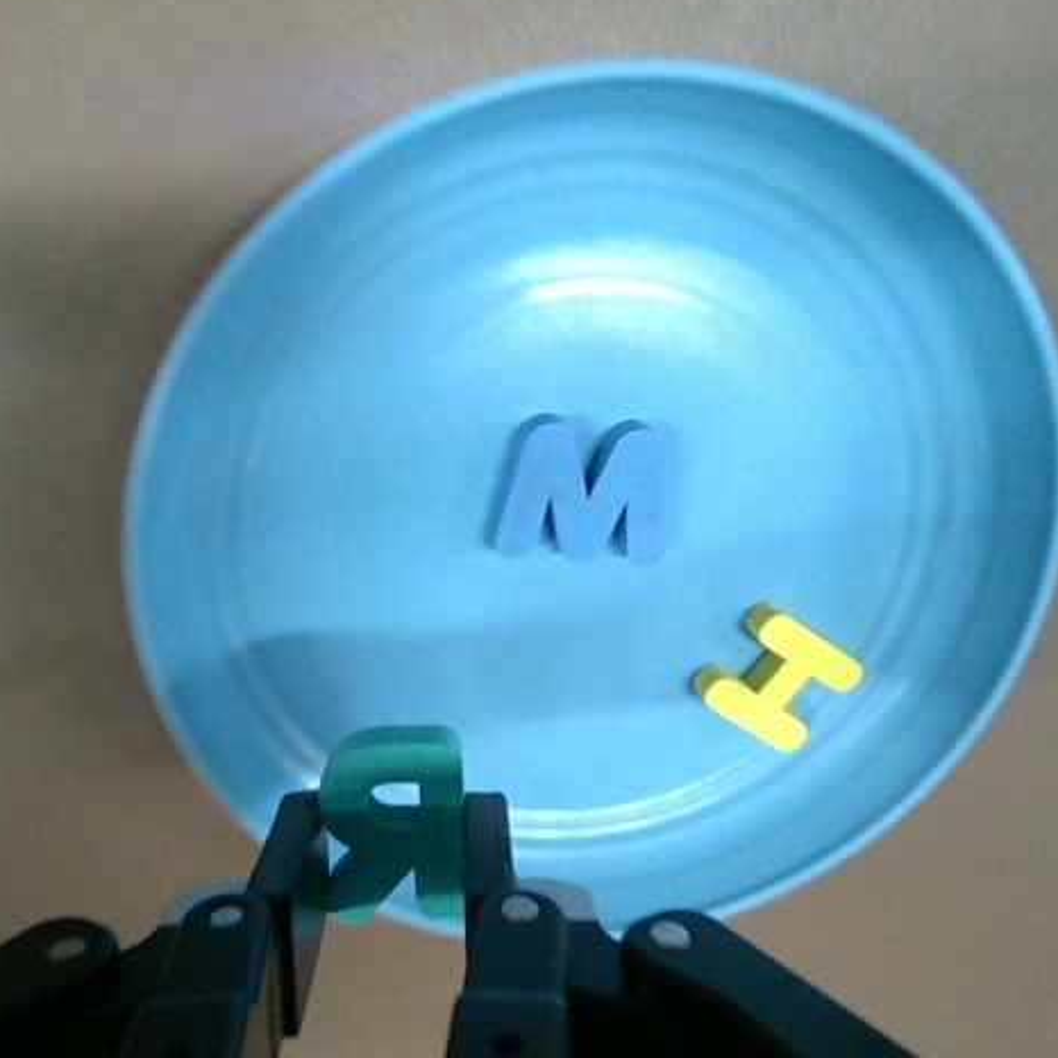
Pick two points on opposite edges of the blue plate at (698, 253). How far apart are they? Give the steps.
Actual span ≈ 19.2 cm
Edge pixels: (163, 366), (1050, 592)
Span in pixels = √((1050 - 163)² + (592 - 366)²) = 915 px
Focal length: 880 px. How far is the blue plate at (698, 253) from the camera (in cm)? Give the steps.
Distance from the camera = focal length × actual span / span in pixels = 880 × 19.2 / 915 = 18.5 cm
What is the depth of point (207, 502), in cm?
18.3
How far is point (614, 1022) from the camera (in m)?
0.105
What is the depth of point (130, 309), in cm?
18.4
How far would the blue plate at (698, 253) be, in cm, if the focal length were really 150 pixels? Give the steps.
Distance from the camera = focal length × actual span / span in pixels = 150 × 19.2 / 915 = 3.1 cm
